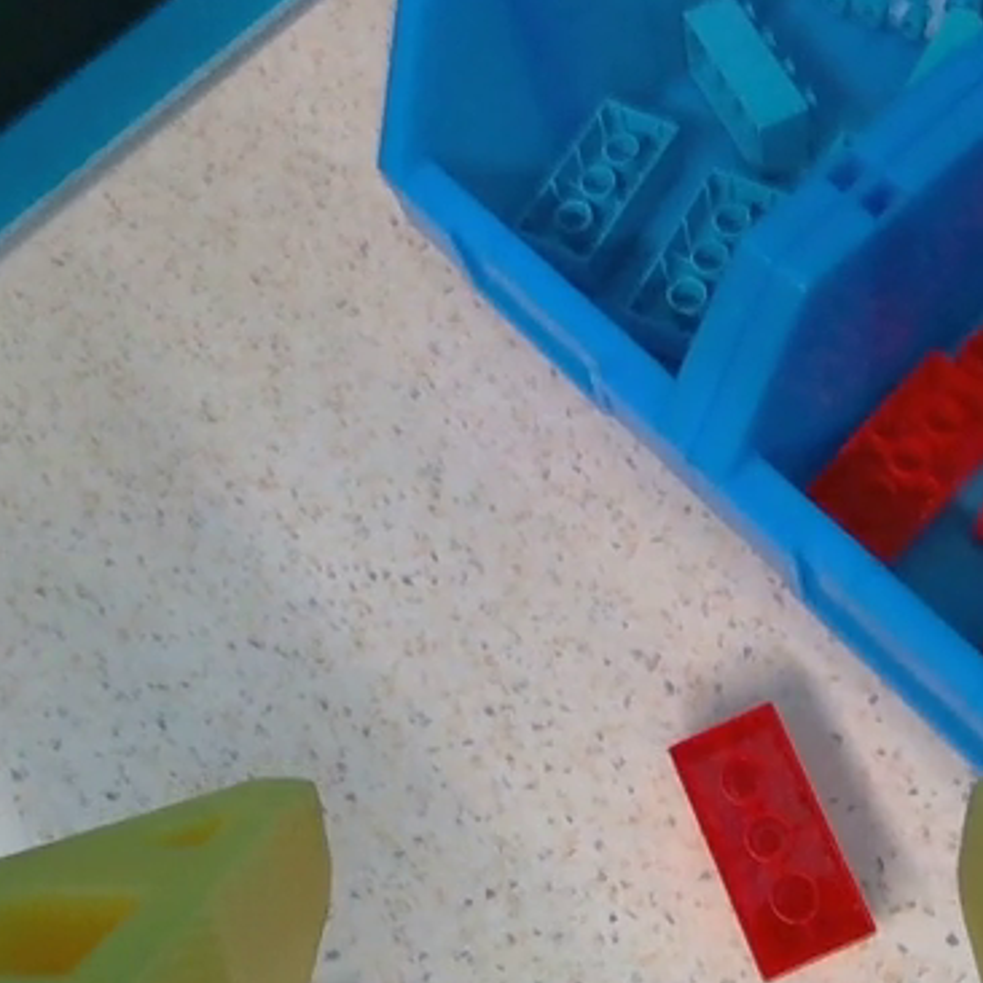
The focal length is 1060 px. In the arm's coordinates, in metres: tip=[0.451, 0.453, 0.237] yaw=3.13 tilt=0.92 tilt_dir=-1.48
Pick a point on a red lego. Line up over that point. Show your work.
Red lego: at (793, 890)
Spot straight below the gripper: (744, 908)
Error right in the picture ~ 0.013 m
Error up in the picture ~ 0.005 m
Picture right, in the arm's axes = (cos(yaw), sin(yaw)) = (cos(3.13), sin(3.13)) = (-1.000, 0.012)
Picture up, in the arm's axes = (-sin(yaw), cos(yaw)) = (-0.012, -1.000)
Move = error right * picture right + error up * picture up = 0.013 * (-1.000, 0.012) + 0.005 * (-0.012, -1.000) = (-0.013, -0.005) m
Target = tip + move = (0.451, 0.453) + (-0.013, -0.005) = (0.438, 0.448) m
Distance to move = sqrt((-0.013)**2 + (-0.005)**2) = 0.014 m
Lined up before the move (within 0.02 m)? 0.014 < 0.02, so yes
